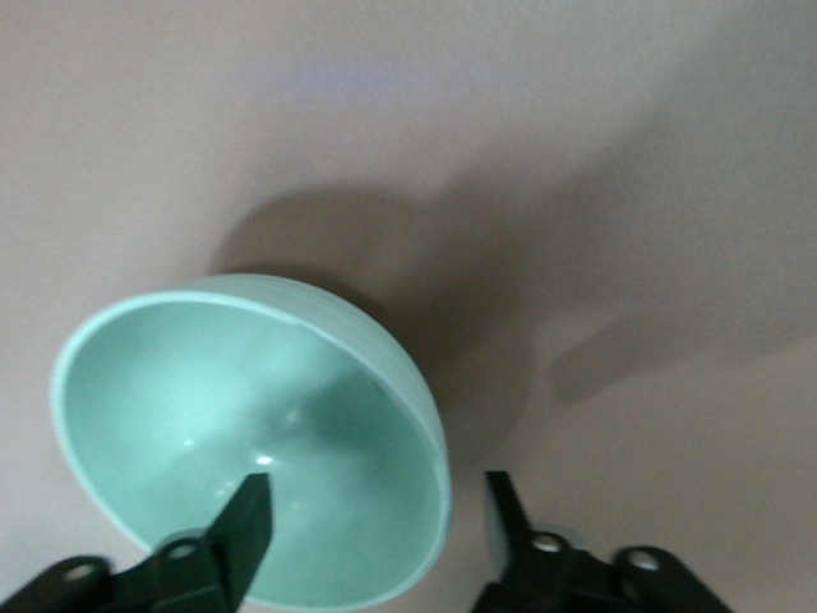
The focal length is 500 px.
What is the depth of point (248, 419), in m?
0.207
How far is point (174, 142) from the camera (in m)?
0.168
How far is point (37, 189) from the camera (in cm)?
18.7
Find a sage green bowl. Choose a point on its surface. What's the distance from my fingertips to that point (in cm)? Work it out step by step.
Where the fingertips would meet: pixel (379, 488), depth ≈ 16.4 cm
Sage green bowl: pixel (244, 434), depth ≈ 20.9 cm
Forward = object depth − fingertip depth = 20.9 − 16.4 = 4.5 cm
Right of the fingertips ≈ -6.0 cm
Down from the fingertips ≈ -0.6 cm
Distance = √(forward² + right² + down²) = √(4.5² + (-6.0)² + (-0.6)²) = 7.5 cm
